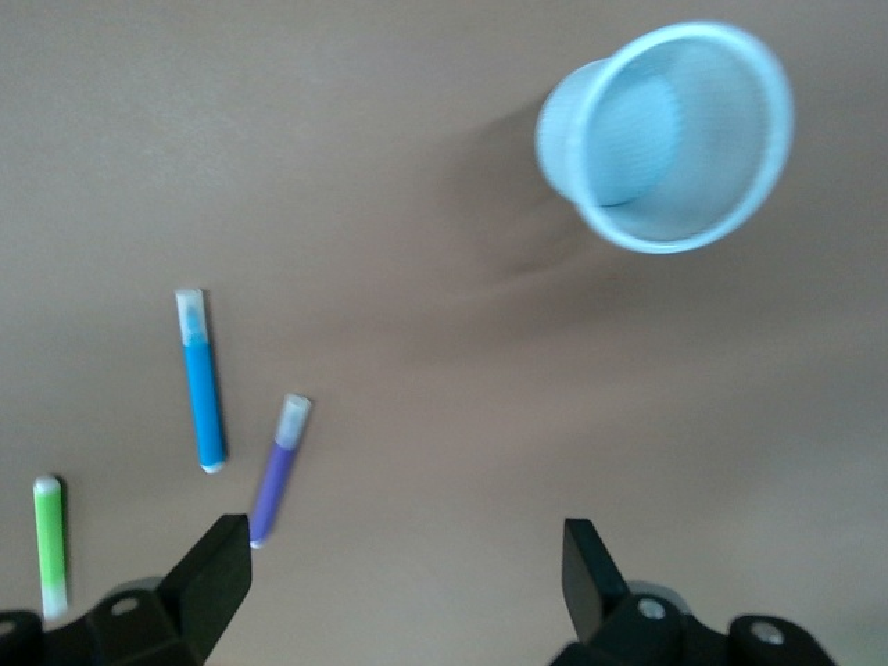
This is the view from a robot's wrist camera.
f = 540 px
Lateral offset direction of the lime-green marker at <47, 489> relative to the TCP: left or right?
left
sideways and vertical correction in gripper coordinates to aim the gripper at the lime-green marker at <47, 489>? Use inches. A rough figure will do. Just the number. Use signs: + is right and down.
(-11, 3)
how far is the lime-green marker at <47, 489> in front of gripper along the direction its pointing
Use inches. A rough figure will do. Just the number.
9
